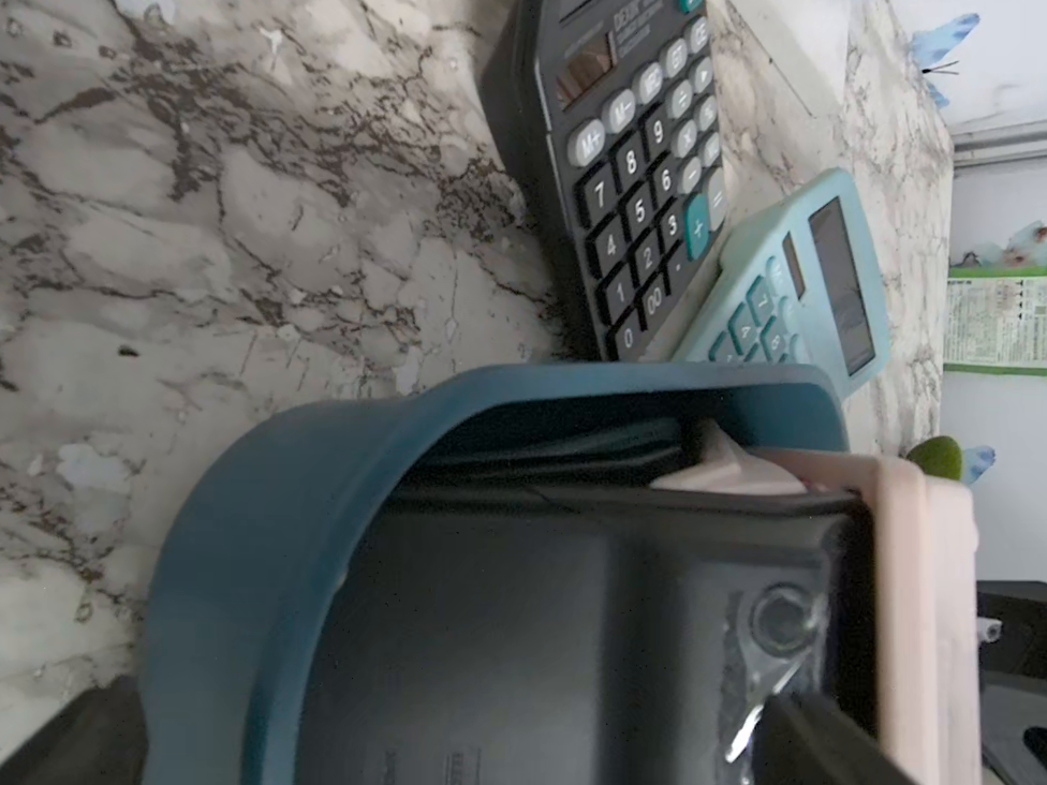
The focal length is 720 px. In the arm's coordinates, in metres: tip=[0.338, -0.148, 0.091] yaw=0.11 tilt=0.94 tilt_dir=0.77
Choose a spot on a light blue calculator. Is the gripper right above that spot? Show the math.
Light blue calculator: pixel (799, 284)
Where the gripper would land: (168, 596)
Error right in the picture ≈ 0.273 m
Error up in the picture ≈ 0.076 m
Picture right, in the arm's axes = (cos(yaw), sin(yaw)) = (cos(0.11), sin(0.11)) = (0.994, 0.110)
Picture up, in the arm's axes = (-sin(yaw), cos(yaw)) = (-0.110, 0.994)
Move = error right · picture right + error up · picture up = 0.273 · (0.994, 0.110) + 0.076 · (-0.110, 0.994) = (0.263, 0.106) m
Goal = tip + move = (0.338, -0.148) + (0.263, 0.106) = (0.601, -0.042) m
Distance to move = √(0.263² + 0.106²) = 0.284 m
Lined up (within 0.02 m)? 0.284 ≥ 0.02, so no
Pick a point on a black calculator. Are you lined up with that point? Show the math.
Black calculator: pixel (520, 665)
Where the gripper would land: (168, 596)
Error right in the picture ≈ 0.029 m
Error up in the picture ≈ -0.003 m
Picture right, in the arm's axes = (cos(yaw), sin(yaw)) = (cos(0.11), sin(0.11)) = (0.994, 0.110)
Picture up, in the arm's axes = (-sin(yaw), cos(yaw)) = (-0.110, 0.994)
Move = error right · picture right + error up · picture up = 0.029 · (0.994, 0.110) + (-0.003) · (-0.110, 0.994) = (0.029, 0.000) m
Goal = tip + move = (0.338, -0.148) + (0.029, 0.000) = (0.367, -0.148) m
Distance to move = √(0.029² + 0.000²) = 0.029 m
Lined up (within 0.02 m)? 0.029 ≥ 0.02, so no
